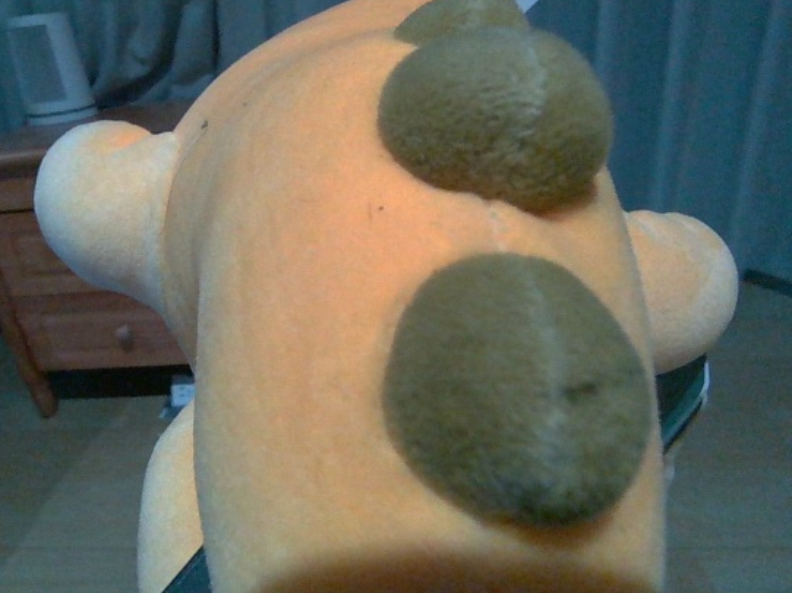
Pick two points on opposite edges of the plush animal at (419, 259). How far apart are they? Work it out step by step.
Actual size: about 15.0 cm
Edges: (66, 261), (731, 259)
Size in pixels = sqrt((731 - 66)^2 + (261 - 259)^2) = 665 px
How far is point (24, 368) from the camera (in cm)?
97.5
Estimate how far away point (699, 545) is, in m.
0.675
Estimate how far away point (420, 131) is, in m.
0.060
